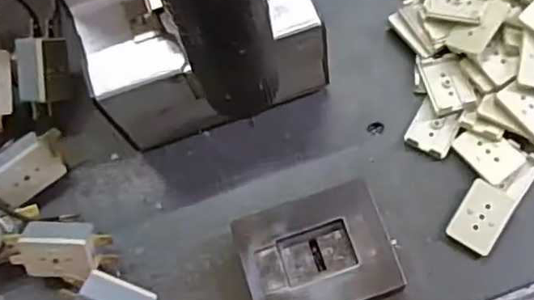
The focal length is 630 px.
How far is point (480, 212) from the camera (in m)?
0.360
